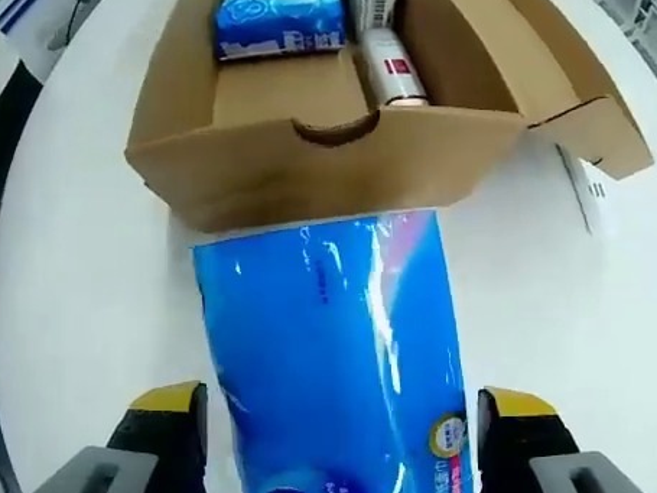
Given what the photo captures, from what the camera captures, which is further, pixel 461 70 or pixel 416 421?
pixel 461 70

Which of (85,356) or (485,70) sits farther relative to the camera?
(85,356)

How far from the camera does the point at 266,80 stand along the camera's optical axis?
0.668ft

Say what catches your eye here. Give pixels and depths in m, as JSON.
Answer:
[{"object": "red-and-white tube", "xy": [393, 67], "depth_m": 0.174}, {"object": "blue tissue pack", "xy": [337, 373], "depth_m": 0.087}, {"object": "shoe box", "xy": [332, 169], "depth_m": 0.123}]

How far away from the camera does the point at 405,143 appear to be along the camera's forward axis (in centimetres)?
10.8

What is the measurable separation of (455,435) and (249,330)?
80mm

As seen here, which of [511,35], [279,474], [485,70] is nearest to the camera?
[279,474]

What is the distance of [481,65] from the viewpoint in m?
0.112

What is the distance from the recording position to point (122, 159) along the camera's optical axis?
7.51 inches

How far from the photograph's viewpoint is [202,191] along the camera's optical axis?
12.3 cm

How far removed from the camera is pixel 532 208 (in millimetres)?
185

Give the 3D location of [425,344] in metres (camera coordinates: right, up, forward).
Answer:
(0.031, -0.032, 0.092)

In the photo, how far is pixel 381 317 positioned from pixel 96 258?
7.80 inches

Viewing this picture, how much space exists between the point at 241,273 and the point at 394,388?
0.061 metres

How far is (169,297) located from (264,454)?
0.390ft

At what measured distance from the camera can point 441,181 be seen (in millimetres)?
143

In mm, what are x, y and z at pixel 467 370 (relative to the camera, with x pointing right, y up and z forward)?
(81, -73, 155)

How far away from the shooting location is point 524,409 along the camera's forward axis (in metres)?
0.071
